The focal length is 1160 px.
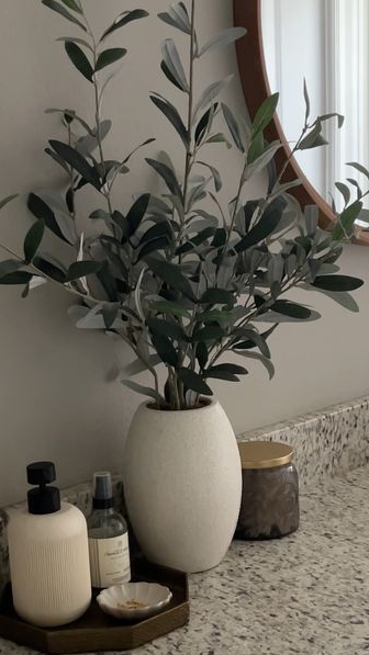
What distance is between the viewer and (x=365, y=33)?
5.42ft

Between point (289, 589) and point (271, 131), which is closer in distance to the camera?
point (289, 589)

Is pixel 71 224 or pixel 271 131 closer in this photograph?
pixel 71 224

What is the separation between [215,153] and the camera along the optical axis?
1.48 meters

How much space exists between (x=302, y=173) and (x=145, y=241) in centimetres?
39

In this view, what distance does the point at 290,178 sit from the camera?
156cm

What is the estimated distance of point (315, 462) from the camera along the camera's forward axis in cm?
161

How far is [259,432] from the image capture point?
5.08 feet

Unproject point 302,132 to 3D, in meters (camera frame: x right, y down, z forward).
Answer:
(0.16, -0.26, 1.54)

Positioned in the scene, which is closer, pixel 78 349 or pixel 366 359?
pixel 78 349

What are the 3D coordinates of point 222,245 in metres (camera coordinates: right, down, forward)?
(0.04, -0.09, 1.26)

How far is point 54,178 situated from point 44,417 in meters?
0.27

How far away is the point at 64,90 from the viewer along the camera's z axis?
1.31 metres

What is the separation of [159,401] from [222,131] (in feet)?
1.24

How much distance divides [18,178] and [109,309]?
0.19m

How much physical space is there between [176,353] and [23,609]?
12.1 inches

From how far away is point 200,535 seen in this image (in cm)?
127

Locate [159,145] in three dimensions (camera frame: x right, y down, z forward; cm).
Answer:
(-3, -22, 141)

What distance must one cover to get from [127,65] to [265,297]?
32 cm

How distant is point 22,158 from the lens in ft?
4.19

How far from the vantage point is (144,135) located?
4.58 feet
